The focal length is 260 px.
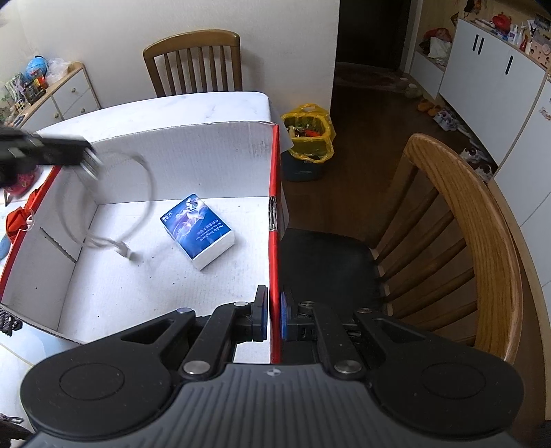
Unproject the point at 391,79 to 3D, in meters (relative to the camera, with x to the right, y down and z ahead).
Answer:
(1.203, -1.563, 2.111)

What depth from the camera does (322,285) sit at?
0.61 m

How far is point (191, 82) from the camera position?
3.299 ft

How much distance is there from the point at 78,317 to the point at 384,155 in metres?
1.64

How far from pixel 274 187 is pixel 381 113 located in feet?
6.59

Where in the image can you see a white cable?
(151, 182)

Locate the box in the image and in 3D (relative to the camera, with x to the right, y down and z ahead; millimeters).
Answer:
[193,151], at (-87, -85, 257)

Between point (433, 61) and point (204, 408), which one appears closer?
point (204, 408)

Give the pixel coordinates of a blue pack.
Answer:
[198,228]

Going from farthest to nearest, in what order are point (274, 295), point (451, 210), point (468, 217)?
point (451, 210) → point (468, 217) → point (274, 295)

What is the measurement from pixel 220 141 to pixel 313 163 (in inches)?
41.12

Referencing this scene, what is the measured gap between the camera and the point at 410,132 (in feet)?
5.37

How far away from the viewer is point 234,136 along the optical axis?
240 millimetres

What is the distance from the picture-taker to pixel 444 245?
103.4 cm

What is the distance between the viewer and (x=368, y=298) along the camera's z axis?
0.59 m

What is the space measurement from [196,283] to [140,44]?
124.9cm

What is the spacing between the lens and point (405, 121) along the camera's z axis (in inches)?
67.48

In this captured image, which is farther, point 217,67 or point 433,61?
point 433,61

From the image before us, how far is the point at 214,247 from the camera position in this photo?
0.26m

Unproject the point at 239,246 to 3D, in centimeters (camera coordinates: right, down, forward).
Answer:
(-3.8, 1.7, 28.1)
